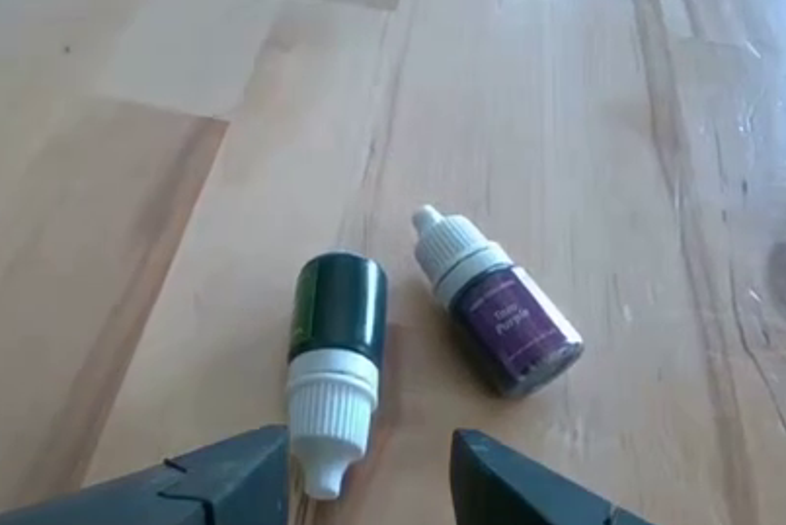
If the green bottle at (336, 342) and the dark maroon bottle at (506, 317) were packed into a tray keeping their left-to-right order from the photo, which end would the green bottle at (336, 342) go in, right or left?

left

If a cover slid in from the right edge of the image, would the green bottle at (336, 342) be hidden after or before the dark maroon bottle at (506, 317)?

after

